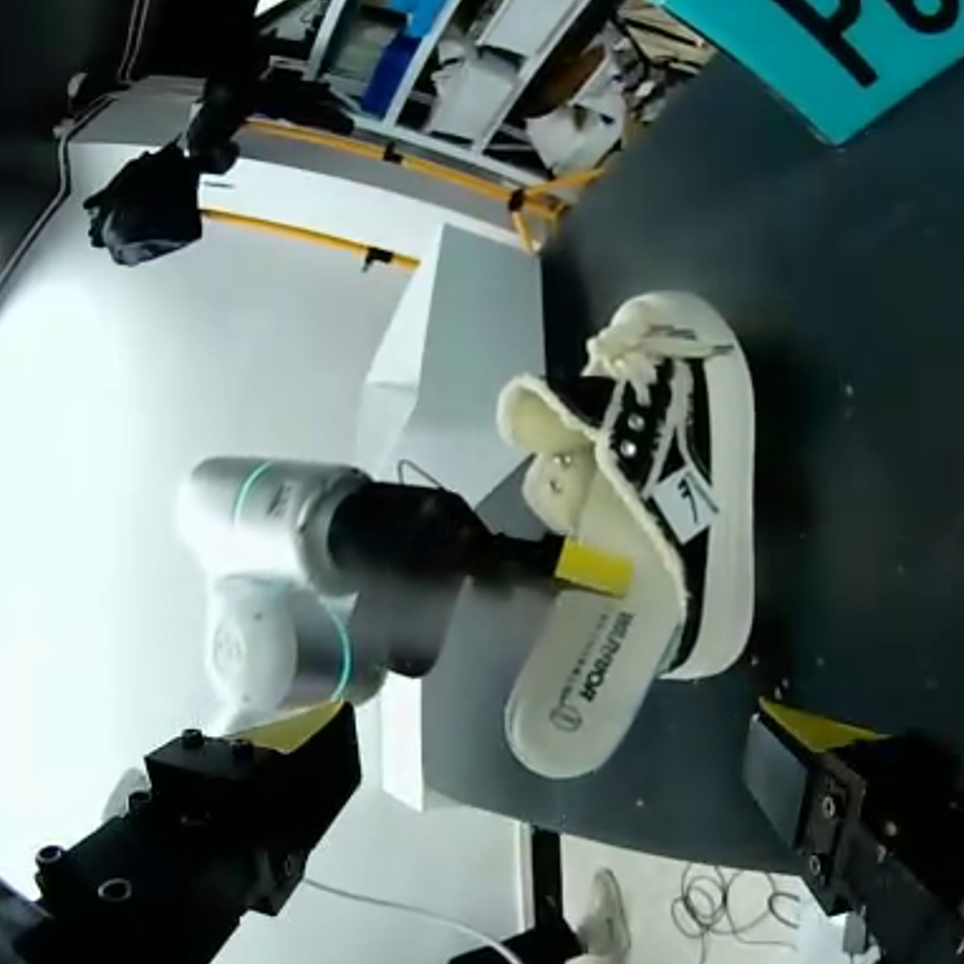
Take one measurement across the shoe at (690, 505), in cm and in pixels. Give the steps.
True size ≈ 17.0 cm
Endpoints: (588, 356), (751, 593)
Size in the image = √((751 - 588)² + (593 - 356)²) = 288 px
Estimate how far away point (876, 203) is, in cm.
23.1
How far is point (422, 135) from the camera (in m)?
1.872
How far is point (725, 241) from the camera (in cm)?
34.8
